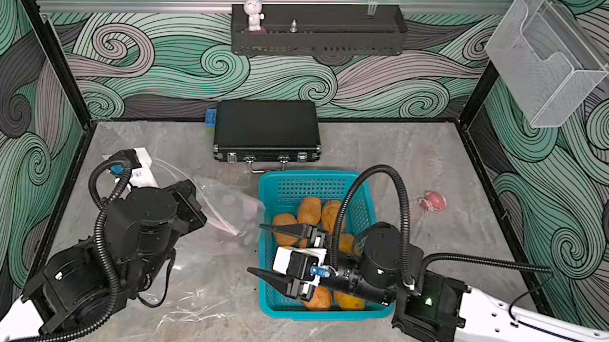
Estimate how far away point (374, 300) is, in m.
0.541
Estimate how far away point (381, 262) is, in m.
0.476
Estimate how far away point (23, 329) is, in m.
0.415
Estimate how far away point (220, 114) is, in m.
1.178
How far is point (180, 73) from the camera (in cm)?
115.8
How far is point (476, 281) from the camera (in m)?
0.910
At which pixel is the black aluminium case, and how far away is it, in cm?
(238, 123), 116.6 cm
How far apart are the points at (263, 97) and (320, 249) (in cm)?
73.3
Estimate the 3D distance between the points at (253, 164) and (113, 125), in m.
0.466
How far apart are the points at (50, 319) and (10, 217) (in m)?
0.623
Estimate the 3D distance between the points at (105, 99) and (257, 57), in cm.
49.1
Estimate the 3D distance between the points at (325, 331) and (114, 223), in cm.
59.5
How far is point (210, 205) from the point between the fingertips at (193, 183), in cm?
5.2
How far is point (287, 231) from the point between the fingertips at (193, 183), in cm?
17.3
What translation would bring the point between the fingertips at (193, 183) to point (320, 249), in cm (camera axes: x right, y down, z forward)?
19.2, 8.6, -8.5
